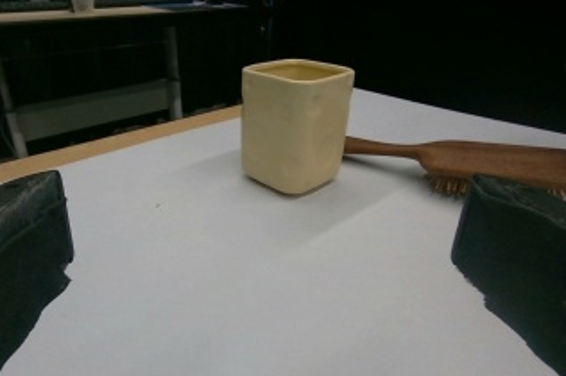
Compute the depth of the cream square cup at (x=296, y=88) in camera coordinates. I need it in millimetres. Approximately 312 millimetres.
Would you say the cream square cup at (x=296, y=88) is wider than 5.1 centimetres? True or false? true
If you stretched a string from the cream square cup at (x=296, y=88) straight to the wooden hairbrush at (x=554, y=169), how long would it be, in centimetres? I get 23.2 centimetres.
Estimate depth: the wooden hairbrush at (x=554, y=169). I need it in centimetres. The depth is 32.7 centimetres.
